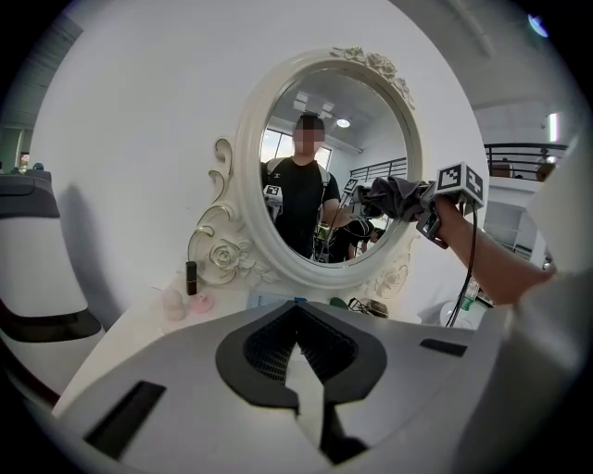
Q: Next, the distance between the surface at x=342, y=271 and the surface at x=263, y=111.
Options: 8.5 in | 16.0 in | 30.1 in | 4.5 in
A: 16.0 in
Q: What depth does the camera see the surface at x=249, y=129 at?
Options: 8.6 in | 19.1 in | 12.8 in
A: 8.6 in
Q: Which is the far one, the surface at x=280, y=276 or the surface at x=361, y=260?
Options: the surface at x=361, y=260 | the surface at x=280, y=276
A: the surface at x=361, y=260
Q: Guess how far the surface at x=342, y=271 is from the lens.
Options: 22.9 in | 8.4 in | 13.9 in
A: 13.9 in
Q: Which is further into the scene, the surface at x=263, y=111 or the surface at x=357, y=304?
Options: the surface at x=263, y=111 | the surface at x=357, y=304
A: the surface at x=357, y=304
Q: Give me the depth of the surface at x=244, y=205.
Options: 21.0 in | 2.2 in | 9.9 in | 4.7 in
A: 9.9 in
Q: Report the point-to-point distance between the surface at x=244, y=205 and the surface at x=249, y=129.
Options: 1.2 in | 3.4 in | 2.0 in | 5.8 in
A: 5.8 in
